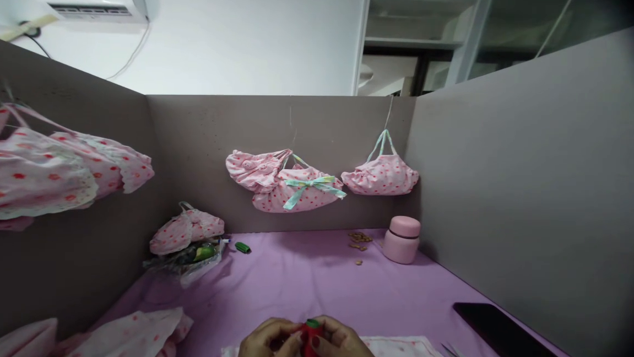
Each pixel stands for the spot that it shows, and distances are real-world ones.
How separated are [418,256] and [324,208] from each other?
323 millimetres

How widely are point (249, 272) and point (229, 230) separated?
233 mm

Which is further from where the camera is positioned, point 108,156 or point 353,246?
point 353,246

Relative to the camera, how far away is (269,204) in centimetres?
46.3

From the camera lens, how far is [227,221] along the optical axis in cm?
56.8

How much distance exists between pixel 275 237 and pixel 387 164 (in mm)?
485

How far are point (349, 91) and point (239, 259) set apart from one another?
2.42 m

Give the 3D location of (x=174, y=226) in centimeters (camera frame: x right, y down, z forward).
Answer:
(-39.4, 17.8, 40.8)

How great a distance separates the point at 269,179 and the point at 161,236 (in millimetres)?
348

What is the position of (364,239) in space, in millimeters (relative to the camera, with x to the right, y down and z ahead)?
(158, 283, 647)

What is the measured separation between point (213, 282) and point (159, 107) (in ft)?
2.06

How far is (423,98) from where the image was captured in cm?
57.2

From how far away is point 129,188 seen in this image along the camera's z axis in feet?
0.72

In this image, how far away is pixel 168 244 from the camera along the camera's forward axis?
37.8 centimetres

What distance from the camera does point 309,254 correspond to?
526 mm

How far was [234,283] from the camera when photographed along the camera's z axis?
1.254 feet

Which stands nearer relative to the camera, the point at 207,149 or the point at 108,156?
the point at 108,156

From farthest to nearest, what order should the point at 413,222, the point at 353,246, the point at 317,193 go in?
1. the point at 353,246
2. the point at 413,222
3. the point at 317,193

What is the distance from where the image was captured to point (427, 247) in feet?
1.94

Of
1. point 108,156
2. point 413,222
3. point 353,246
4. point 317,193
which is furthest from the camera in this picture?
point 353,246

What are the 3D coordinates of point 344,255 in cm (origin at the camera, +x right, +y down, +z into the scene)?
(7.8, 30.7, 54.5)

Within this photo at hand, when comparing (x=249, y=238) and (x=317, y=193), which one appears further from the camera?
(x=249, y=238)

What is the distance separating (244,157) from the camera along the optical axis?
0.46 metres
